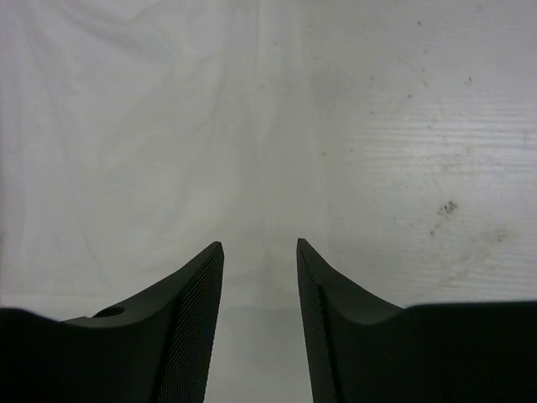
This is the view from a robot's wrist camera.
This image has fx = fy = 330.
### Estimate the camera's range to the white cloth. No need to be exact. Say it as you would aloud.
Twenty-one centimetres.

